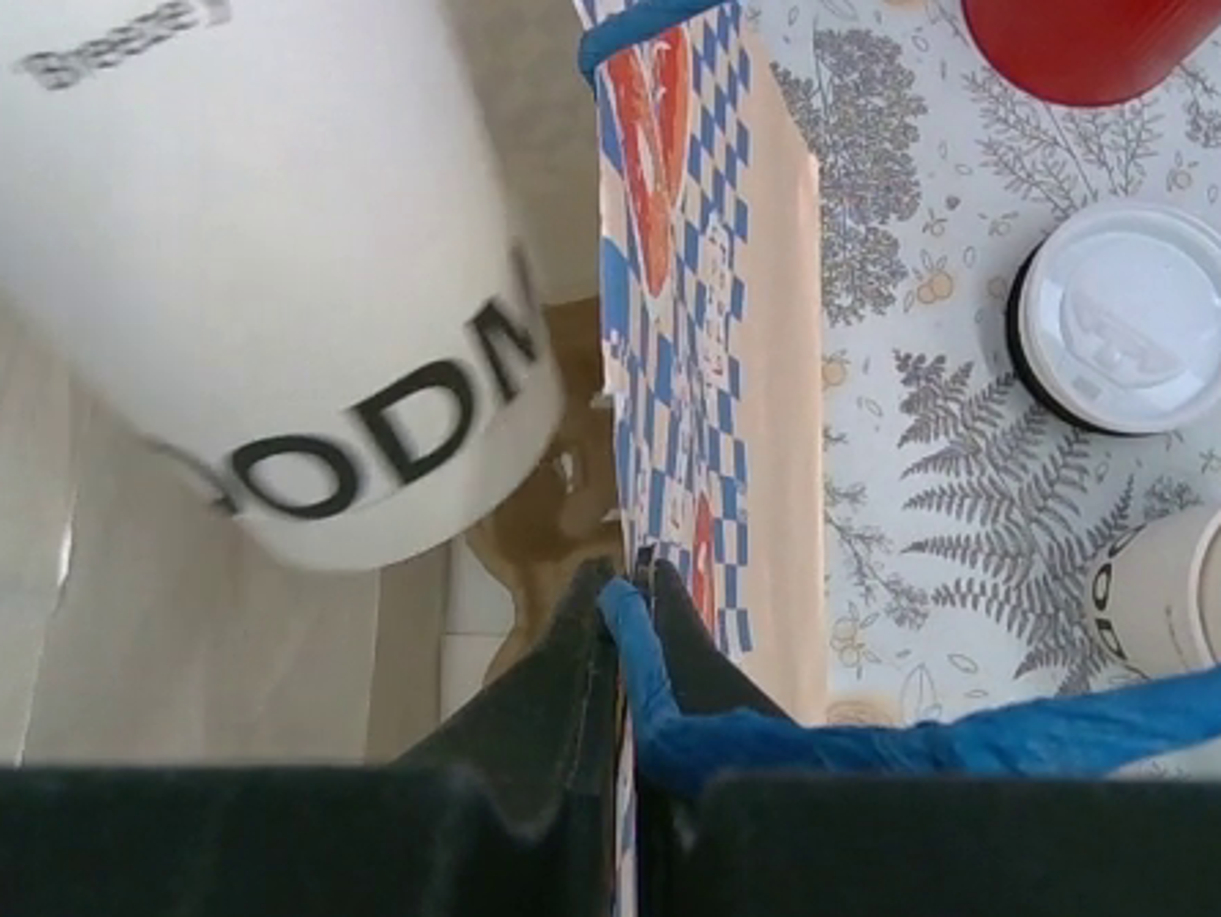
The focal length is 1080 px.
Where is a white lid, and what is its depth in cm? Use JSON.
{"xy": [1140, 321], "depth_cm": 42.1}
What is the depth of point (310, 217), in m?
0.129
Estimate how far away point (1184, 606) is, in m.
0.337
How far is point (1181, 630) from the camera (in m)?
0.342
